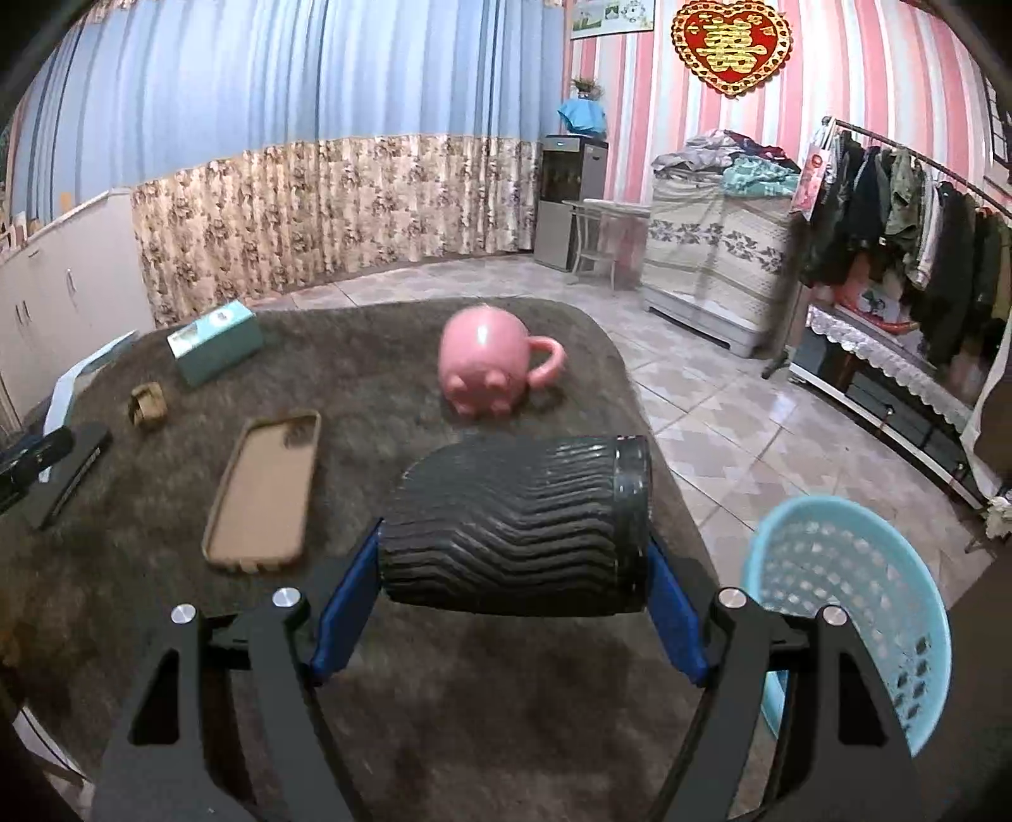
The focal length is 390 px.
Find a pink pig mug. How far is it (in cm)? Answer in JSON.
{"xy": [487, 367], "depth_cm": 29.4}
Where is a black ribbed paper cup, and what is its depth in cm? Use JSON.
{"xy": [519, 525], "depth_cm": 9.5}
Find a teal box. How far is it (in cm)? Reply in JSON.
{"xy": [215, 342], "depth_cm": 33.9}
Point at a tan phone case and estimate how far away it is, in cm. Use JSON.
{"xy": [266, 487], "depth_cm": 24.1}
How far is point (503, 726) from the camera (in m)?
0.135
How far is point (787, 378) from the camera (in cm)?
157.6
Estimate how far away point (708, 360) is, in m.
1.626
